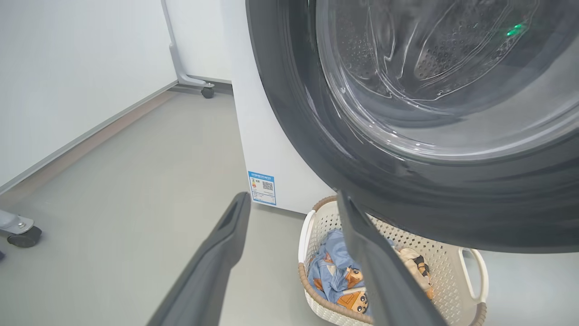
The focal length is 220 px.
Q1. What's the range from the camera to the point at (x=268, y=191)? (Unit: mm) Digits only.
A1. 508

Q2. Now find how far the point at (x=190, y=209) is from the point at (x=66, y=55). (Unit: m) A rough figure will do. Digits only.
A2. 0.54

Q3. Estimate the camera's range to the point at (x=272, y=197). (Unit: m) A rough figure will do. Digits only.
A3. 0.52

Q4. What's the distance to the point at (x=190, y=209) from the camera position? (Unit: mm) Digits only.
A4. 530

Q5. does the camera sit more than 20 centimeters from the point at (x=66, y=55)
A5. yes

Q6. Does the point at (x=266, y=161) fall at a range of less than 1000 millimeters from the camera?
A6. yes

